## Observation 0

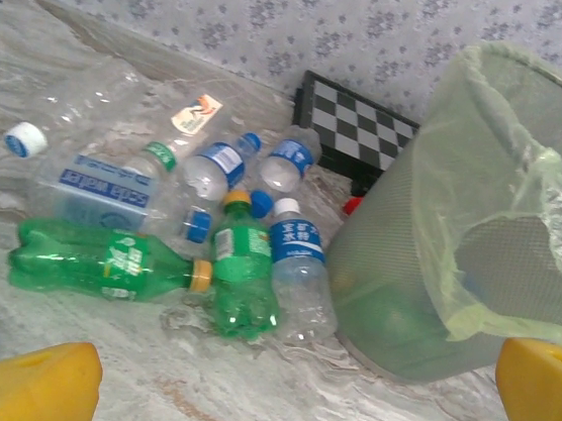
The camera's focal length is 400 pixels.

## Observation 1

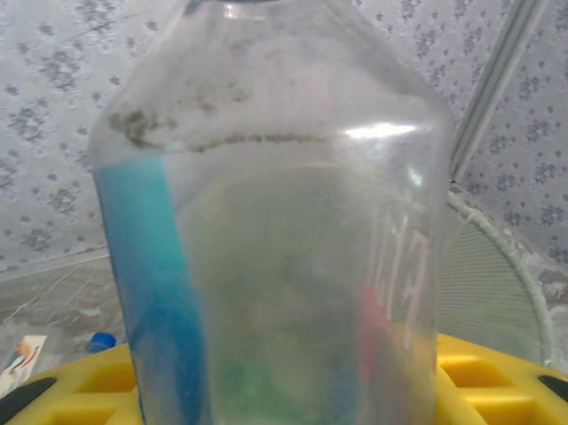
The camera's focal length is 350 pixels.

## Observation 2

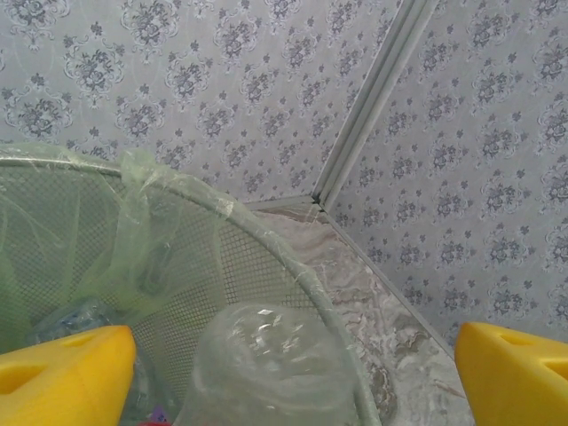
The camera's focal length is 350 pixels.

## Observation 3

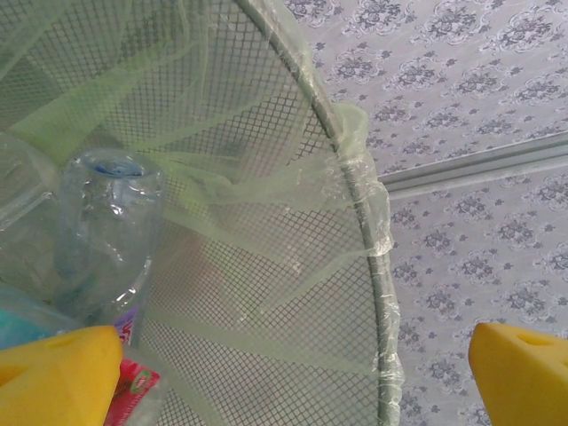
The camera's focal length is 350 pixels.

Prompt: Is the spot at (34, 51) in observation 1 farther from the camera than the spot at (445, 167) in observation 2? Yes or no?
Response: No.

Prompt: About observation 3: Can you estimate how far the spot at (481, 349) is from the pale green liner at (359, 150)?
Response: 0.091 m.

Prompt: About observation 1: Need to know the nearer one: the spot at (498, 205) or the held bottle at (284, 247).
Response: The held bottle at (284, 247).

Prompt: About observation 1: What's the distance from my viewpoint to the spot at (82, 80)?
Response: 0.441 m.

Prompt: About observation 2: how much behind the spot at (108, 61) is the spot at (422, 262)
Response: 0.262 m.

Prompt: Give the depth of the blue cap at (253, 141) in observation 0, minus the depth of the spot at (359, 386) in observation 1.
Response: 0.458 m.

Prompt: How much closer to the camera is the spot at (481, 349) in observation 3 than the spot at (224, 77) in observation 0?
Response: 0.562 m.

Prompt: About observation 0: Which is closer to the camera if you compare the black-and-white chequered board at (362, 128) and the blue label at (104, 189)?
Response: The blue label.

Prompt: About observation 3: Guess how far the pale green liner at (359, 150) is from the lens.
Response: 0.153 m.

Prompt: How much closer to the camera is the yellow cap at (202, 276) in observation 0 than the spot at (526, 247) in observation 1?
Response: 0.302 m.

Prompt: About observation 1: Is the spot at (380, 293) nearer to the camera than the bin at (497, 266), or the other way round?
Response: The spot at (380, 293).

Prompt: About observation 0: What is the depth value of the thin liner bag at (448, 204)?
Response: 0.268 m.

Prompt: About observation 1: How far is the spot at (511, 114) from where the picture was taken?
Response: 0.727 m.

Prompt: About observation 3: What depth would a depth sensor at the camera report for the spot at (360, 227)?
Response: 0.163 m.

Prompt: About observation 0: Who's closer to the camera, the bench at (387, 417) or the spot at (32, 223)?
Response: The spot at (32, 223).

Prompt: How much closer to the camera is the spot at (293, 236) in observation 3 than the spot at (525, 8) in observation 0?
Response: 0.413 m.

